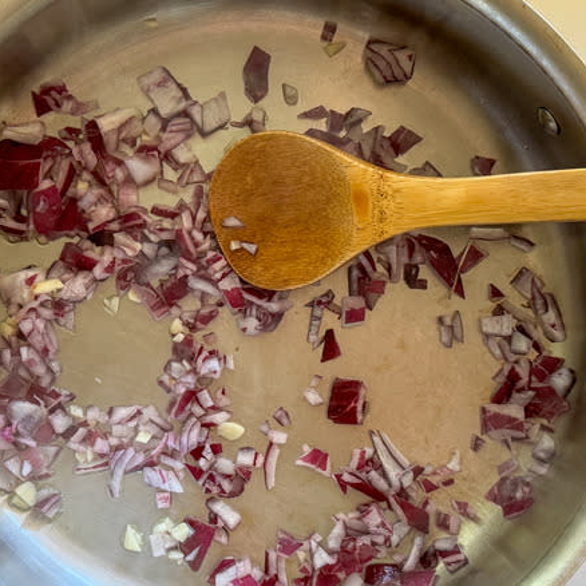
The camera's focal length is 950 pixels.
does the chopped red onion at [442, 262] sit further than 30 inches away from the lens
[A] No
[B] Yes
[A]
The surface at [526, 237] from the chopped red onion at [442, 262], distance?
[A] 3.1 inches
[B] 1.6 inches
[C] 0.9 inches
[B]
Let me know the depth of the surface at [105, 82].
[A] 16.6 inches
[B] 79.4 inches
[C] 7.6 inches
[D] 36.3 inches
[A]
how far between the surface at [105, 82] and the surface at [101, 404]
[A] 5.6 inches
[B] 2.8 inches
[A]
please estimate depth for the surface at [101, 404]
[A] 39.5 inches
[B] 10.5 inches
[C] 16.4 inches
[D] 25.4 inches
[C]
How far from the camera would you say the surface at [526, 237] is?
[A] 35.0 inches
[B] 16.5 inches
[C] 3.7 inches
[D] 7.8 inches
[B]
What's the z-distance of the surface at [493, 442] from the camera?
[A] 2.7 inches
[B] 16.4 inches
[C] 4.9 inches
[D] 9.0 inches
[B]
